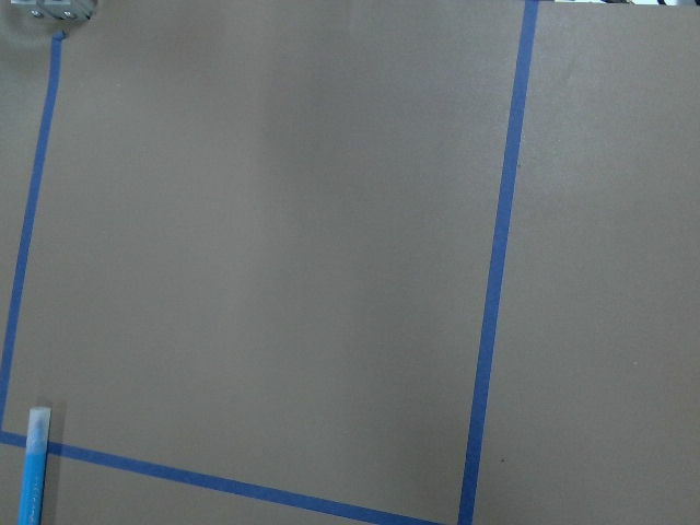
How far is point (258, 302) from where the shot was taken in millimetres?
402

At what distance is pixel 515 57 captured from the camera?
1.260ft

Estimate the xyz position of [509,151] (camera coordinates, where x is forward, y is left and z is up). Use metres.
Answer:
(0.379, -0.119, 0.082)

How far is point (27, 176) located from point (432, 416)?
40.3 cm

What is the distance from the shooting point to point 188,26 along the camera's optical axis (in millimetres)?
434

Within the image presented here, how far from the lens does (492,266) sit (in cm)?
37.4

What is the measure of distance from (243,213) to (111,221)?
0.389ft

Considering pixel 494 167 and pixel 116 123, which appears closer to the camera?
pixel 494 167

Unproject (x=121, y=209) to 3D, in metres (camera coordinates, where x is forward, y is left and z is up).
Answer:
(0.429, 0.194, 0.044)

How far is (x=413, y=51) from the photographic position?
39.8 centimetres

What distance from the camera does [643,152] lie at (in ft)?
1.191

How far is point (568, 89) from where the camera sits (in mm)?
376

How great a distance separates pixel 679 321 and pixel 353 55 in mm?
312

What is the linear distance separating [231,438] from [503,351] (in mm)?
219

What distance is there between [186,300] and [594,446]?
1.066 feet

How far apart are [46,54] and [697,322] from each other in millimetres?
574

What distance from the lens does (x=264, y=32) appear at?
0.421 metres

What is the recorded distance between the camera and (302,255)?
39.9 centimetres

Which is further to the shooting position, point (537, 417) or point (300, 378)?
point (300, 378)

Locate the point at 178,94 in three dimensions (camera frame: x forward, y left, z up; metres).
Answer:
(0.429, 0.146, 0.141)

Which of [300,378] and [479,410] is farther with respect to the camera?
[300,378]
